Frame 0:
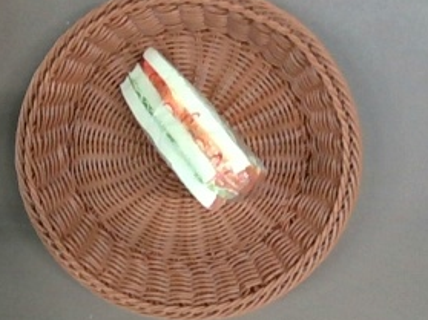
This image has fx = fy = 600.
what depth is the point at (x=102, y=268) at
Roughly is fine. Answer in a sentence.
The camera sees the point at (x=102, y=268) at a depth of 54 centimeters.

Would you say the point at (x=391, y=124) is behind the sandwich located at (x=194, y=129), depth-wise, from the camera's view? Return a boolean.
True

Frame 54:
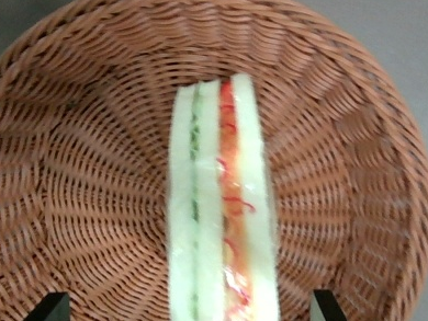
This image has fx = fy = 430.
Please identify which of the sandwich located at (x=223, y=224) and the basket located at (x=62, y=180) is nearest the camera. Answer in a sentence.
Between the sandwich located at (x=223, y=224) and the basket located at (x=62, y=180), the one more in the foreground is the sandwich.

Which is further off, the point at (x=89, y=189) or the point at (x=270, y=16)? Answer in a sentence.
Comparing the point at (x=89, y=189) with the point at (x=270, y=16), the object at greater depth is the point at (x=89, y=189).

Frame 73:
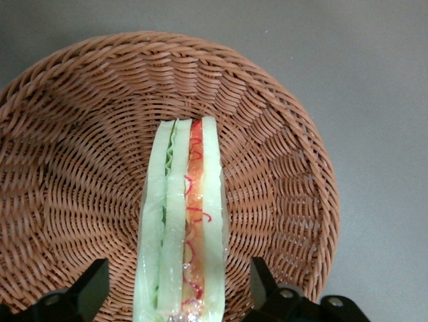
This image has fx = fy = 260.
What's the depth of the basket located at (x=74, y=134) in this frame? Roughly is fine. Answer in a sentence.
Measured from the camera, the basket located at (x=74, y=134) is 23 centimeters away.

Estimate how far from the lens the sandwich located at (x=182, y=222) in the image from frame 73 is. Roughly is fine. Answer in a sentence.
The sandwich located at (x=182, y=222) in the image from frame 73 is at a depth of 15 centimeters.

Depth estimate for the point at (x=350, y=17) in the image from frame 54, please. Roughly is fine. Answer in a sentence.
Seen from the camera, the point at (x=350, y=17) in the image from frame 54 lies at a depth of 27 centimeters.

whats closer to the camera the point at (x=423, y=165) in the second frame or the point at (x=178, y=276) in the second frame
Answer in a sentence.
Between the point at (x=423, y=165) in the second frame and the point at (x=178, y=276) in the second frame, the lens is nearest to the point at (x=178, y=276) in the second frame.

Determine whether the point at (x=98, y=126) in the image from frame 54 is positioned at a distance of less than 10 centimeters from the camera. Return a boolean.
False

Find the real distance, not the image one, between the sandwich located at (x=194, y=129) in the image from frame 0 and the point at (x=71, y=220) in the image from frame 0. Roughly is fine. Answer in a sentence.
The estimated distance from the point at (x=71, y=220) in the image from frame 0 to the sandwich located at (x=194, y=129) in the image from frame 0 is 17 centimeters.

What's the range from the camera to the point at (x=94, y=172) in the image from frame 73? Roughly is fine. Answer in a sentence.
Looking through the camera, the point at (x=94, y=172) in the image from frame 73 is about 23 centimeters away.

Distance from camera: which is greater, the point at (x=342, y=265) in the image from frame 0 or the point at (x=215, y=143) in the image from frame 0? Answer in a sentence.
From the camera's viewpoint, the farther of the point at (x=342, y=265) in the image from frame 0 and the point at (x=215, y=143) in the image from frame 0 is the point at (x=342, y=265) in the image from frame 0.

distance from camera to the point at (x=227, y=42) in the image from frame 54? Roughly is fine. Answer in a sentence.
In camera coordinates, the point at (x=227, y=42) in the image from frame 54 has a depth of 26 centimeters.

